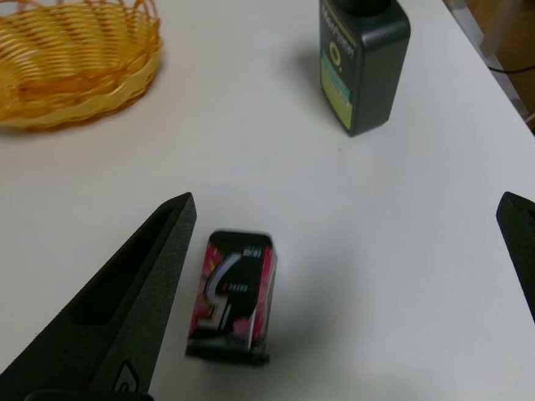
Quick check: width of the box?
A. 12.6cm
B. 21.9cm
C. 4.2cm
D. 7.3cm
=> C
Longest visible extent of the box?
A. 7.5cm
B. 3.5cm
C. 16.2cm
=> A
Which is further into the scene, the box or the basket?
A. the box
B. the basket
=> B
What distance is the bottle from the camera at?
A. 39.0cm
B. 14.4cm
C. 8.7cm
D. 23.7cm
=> D
